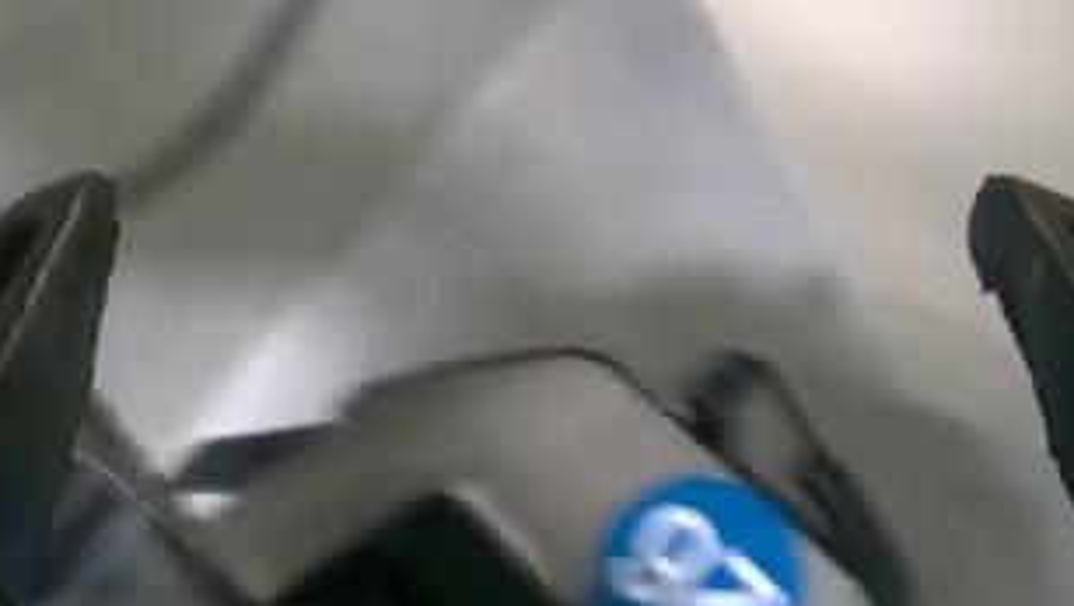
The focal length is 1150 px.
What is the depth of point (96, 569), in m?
0.405
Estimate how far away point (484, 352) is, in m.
0.917
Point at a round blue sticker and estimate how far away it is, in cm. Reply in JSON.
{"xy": [701, 583], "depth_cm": 51.0}
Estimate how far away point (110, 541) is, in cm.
40.6
